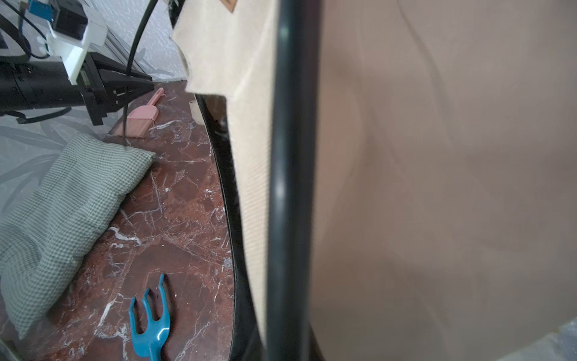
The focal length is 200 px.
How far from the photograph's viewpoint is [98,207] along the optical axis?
0.430m

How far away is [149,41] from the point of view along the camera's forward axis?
64.1 centimetres

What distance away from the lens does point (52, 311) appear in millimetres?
395

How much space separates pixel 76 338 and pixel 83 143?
0.459m

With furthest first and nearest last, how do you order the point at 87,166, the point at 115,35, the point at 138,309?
the point at 115,35 > the point at 87,166 > the point at 138,309

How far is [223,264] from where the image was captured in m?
0.344

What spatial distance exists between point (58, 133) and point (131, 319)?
60.3cm

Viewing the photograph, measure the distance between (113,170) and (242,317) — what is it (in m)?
0.556

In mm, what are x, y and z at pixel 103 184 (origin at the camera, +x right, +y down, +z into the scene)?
(-396, 6, 450)

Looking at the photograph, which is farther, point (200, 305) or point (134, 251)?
point (134, 251)

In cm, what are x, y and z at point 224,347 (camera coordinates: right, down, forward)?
(-8.2, 21.9, 28.6)

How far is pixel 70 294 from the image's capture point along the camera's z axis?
401 millimetres

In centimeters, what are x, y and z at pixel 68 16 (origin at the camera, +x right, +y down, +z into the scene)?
(-23.7, -17.1, 22.5)

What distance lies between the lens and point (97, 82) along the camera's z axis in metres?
0.289

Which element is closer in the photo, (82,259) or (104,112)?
(104,112)

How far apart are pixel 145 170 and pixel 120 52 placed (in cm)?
48.7

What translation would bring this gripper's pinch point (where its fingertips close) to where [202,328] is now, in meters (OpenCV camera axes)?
(-0.121, 0.156, 0.211)

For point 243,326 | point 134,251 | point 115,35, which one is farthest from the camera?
point 115,35

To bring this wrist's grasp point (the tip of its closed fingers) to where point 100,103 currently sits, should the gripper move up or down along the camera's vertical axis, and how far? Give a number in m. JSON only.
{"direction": "up", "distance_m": 0.160}

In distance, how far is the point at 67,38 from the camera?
0.237 m

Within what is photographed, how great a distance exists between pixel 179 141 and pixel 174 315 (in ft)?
1.238

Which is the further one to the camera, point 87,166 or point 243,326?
point 87,166

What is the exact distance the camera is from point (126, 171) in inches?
18.10

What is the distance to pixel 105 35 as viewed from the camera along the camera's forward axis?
0.834 ft

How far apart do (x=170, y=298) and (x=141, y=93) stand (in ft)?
1.099

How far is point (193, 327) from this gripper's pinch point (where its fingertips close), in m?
0.299

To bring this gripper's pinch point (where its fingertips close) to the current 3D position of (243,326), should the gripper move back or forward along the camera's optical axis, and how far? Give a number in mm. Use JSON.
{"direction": "back", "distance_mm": 30}
